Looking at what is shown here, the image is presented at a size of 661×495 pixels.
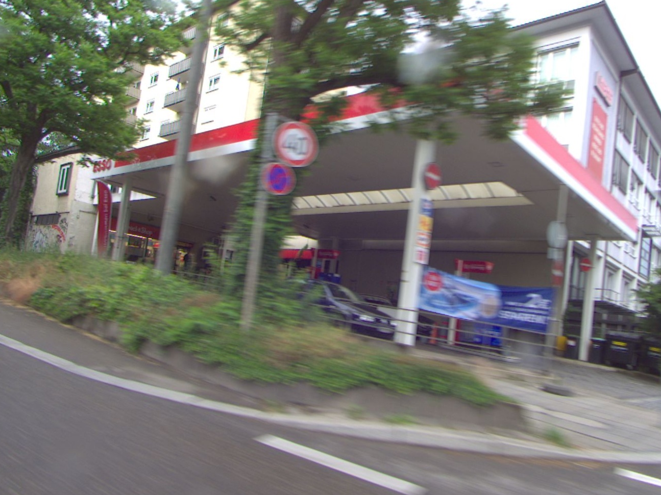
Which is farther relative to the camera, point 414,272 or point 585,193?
point 585,193

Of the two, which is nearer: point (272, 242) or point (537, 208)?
point (272, 242)

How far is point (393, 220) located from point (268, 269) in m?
18.1

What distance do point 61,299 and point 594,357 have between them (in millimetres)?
19828

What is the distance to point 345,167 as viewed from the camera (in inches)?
683

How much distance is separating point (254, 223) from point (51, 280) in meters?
5.99

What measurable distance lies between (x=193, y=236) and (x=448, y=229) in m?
20.6

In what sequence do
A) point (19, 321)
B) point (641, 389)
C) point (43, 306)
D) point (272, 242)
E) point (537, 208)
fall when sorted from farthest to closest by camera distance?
1. point (537, 208)
2. point (641, 389)
3. point (43, 306)
4. point (19, 321)
5. point (272, 242)

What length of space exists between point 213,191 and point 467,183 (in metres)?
12.6

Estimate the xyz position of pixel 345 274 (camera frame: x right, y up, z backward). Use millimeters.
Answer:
(1036, -1669, -32890)

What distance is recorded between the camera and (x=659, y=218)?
38.3 meters

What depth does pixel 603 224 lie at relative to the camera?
64.6ft

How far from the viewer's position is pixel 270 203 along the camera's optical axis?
7644mm

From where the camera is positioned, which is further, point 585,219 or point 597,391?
point 585,219

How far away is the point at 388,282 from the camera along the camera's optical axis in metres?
30.3

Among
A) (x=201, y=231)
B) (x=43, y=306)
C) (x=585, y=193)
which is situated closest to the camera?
(x=43, y=306)

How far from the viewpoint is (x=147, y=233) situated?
1398 inches

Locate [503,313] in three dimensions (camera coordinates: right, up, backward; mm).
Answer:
(3905, -1427, -11089)

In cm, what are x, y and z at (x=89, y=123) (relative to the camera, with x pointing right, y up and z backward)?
(-837, 413, -1846)

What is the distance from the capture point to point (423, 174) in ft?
38.7

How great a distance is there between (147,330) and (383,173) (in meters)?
11.1

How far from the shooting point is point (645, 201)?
35.0 meters

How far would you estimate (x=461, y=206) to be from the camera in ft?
68.4
